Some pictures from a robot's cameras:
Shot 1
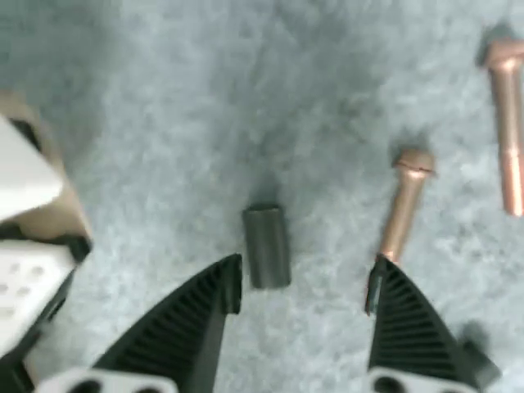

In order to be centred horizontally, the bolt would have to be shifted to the left.
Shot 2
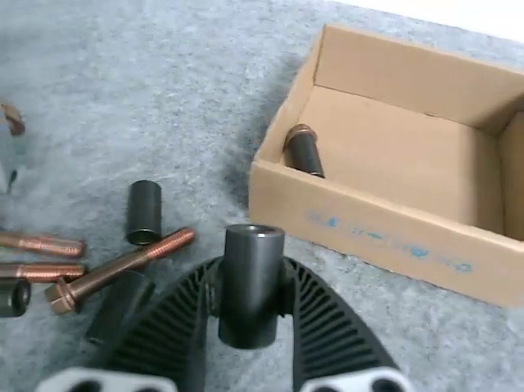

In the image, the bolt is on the left.
